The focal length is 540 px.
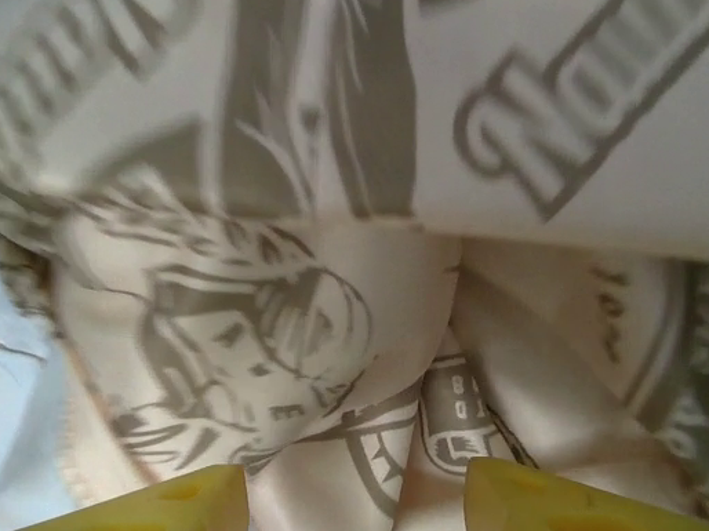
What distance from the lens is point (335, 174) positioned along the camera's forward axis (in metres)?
0.07

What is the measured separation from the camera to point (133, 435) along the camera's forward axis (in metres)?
0.10

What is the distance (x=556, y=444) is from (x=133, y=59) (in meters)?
0.11

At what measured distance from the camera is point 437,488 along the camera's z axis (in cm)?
12.8

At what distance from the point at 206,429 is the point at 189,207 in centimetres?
4.8

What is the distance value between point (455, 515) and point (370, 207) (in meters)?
0.09

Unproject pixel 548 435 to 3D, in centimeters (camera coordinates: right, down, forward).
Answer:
(4.2, 3.7, 11.5)

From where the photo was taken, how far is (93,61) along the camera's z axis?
7.2 cm

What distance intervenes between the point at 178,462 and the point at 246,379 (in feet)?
0.08

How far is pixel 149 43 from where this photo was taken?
0.07 m

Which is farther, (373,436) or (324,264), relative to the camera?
(373,436)

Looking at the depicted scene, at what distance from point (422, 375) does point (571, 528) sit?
5.3 cm

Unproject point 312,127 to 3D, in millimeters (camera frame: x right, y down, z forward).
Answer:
(-5, -17, 66)

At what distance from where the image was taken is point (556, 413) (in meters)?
0.11

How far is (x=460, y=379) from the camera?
0.403 feet

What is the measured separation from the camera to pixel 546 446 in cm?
11.6

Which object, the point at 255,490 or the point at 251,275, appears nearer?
the point at 251,275

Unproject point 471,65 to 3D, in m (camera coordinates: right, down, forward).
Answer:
(0.013, -0.023, 0.061)

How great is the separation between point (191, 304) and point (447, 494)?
7.9cm

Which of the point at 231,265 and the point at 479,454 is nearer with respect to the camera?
the point at 231,265

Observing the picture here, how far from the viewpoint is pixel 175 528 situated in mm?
67
